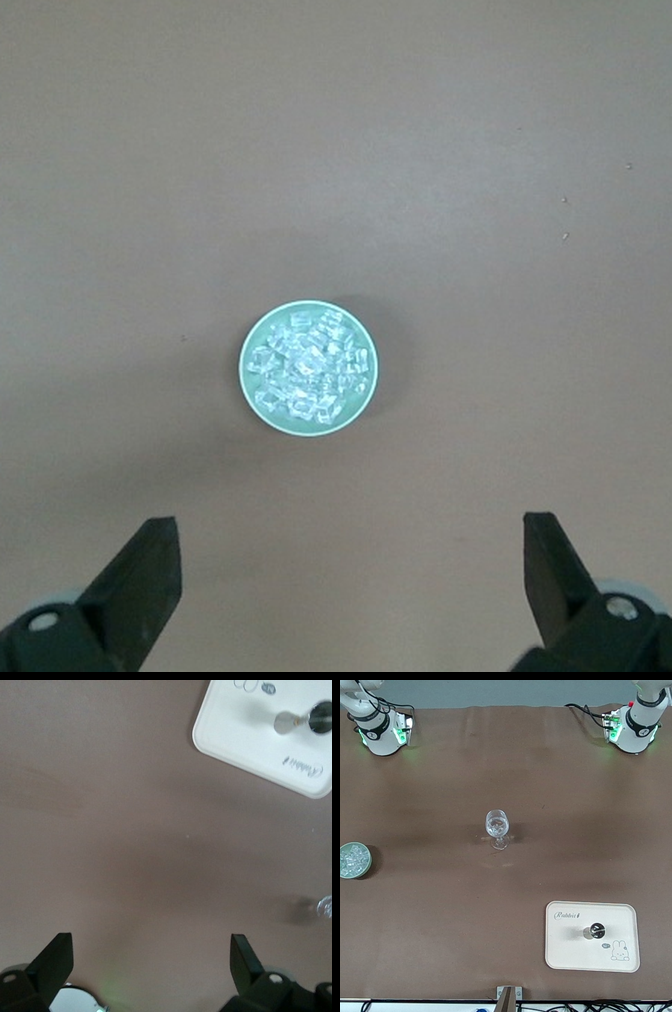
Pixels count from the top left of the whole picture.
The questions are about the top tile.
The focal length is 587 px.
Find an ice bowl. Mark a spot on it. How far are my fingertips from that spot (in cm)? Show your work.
Where the fingertips would meet: pixel (353, 524), depth ~ 16.4 cm
Ice bowl: pixel (309, 369), depth ~ 58.2 cm
Ahead = object depth - fingertip depth = 58.2 - 16.4 = 41.8 cm
Right of the fingertips ~ -7.1 cm
Down from the fingertips ~ -0.3 cm
Straight-line distance = sqrt(ahead**2 + right**2 + down**2) = sqrt(41.8**2 + (-7.1)**2 + (-0.3)**2) = 42.4 cm
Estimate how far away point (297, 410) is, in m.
0.581
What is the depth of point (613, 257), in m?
0.640
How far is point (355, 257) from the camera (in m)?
0.616
